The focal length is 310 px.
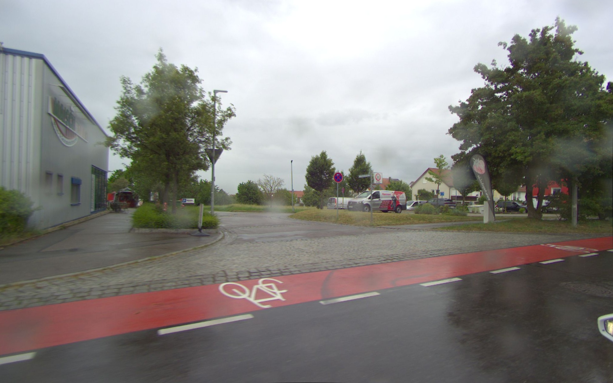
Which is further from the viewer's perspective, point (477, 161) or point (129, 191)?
point (129, 191)

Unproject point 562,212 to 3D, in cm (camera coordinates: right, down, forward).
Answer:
(1348, 94, 1669)

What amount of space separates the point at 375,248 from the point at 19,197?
10.3 m

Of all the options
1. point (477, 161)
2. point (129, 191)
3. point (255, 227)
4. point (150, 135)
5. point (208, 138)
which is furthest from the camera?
point (129, 191)

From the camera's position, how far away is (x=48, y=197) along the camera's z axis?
40.2 ft

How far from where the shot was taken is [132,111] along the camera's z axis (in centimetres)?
1175

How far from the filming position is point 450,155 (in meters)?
17.4

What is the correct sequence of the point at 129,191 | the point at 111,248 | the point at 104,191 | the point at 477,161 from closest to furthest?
the point at 111,248
the point at 477,161
the point at 104,191
the point at 129,191

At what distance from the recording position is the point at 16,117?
1063cm

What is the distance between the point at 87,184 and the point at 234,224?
10.6 metres

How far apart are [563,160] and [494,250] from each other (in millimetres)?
7472

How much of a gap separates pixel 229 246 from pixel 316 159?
20447 millimetres

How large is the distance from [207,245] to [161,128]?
556 centimetres

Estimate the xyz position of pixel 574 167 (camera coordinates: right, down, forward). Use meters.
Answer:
(10.81, -1.03, 12.79)

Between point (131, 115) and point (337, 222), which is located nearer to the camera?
point (131, 115)

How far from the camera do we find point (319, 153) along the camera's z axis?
2943 centimetres

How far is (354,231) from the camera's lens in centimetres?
1272

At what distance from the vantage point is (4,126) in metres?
10.5

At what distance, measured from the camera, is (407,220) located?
1741cm

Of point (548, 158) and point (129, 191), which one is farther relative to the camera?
point (129, 191)

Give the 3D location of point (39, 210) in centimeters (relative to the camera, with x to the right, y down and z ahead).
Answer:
(-971, 59, 1132)

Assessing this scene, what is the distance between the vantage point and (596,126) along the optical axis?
13.5m

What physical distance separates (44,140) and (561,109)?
21850 mm
